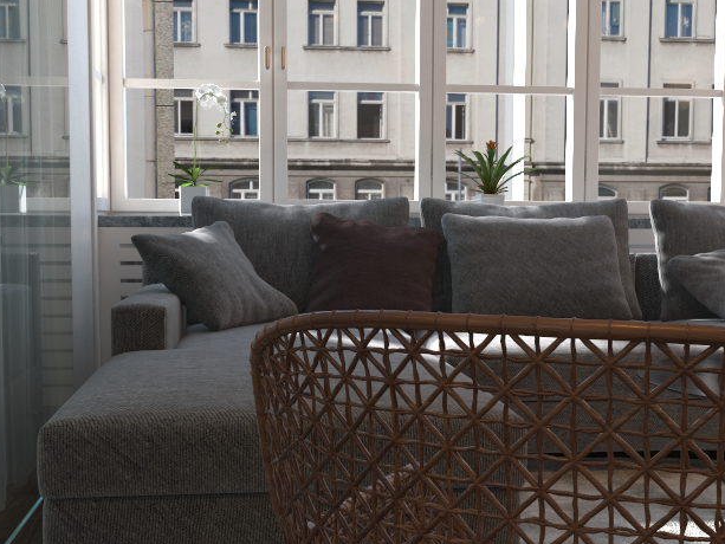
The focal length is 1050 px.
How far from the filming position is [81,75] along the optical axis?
12.3 feet

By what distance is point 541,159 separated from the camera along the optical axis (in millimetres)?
54378

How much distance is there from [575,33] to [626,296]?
52.0 inches

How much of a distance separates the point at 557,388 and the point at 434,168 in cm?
169

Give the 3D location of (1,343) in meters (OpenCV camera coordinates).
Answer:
(-0.87, 0.17, 2.51)

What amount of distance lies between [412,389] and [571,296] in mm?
1640

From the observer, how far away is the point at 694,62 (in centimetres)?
5161

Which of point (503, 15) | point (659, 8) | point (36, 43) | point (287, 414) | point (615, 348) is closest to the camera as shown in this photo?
point (287, 414)

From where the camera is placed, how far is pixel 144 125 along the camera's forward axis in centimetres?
6044

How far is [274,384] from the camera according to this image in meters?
1.03

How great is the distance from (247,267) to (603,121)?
51.8m

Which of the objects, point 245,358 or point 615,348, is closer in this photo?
point 245,358

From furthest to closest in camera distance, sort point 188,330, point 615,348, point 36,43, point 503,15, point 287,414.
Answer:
point 503,15 > point 188,330 > point 615,348 > point 36,43 > point 287,414

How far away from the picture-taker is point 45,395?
3.04m

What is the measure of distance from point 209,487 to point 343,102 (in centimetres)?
5828

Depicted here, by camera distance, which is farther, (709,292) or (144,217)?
(144,217)

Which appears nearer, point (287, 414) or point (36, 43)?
point (287, 414)

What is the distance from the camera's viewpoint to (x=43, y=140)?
3043mm

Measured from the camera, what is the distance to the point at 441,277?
3895mm

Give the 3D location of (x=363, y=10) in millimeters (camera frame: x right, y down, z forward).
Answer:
(69, -14593, 58811)

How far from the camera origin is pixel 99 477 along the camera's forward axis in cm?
200

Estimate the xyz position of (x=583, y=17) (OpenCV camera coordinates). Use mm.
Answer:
(969, -1115, 4613)

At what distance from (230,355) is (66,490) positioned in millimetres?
784
